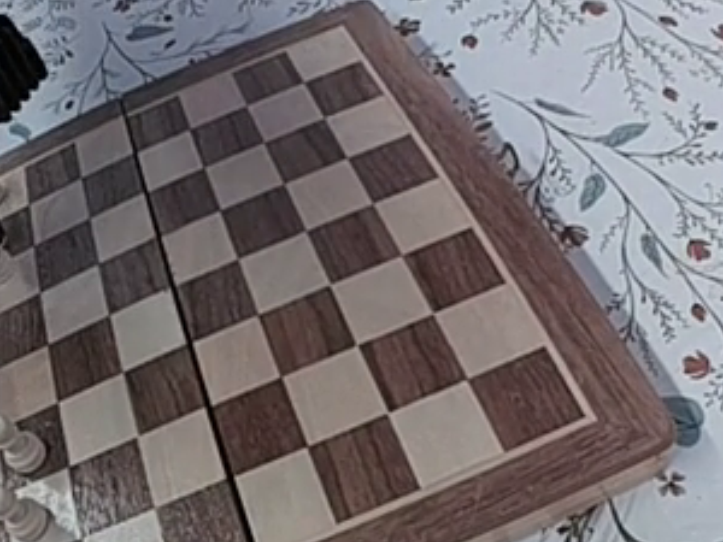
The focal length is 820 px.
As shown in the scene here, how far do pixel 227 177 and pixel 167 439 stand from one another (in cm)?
12.8

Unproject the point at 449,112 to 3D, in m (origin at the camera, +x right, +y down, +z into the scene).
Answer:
(0.039, -0.071, 0.362)

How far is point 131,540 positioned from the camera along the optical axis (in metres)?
0.26

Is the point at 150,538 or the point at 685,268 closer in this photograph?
the point at 150,538

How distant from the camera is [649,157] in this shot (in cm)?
35.8

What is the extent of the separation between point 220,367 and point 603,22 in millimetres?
278

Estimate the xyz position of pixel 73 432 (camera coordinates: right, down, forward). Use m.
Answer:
(-0.110, 0.060, 0.296)

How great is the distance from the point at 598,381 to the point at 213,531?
13.9 cm

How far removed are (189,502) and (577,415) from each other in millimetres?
135

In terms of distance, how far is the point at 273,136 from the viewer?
1.226ft

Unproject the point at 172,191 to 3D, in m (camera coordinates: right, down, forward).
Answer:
(-0.085, -0.037, 0.364)

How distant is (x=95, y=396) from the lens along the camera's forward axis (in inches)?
11.95

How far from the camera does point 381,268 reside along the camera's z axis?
0.32 m

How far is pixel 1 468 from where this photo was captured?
0.29 m

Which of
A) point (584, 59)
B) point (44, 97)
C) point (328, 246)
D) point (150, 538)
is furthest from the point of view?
point (44, 97)

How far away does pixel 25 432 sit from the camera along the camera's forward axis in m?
0.29

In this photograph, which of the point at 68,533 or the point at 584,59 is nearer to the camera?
the point at 68,533

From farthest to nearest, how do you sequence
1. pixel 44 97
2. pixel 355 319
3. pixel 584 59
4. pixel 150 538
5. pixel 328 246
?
pixel 44 97, pixel 584 59, pixel 328 246, pixel 355 319, pixel 150 538

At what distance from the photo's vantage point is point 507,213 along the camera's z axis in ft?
1.05

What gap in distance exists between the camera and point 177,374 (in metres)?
0.30

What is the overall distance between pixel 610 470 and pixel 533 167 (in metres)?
0.16

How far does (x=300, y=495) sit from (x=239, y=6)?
339 millimetres

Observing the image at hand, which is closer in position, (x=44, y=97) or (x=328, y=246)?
(x=328, y=246)
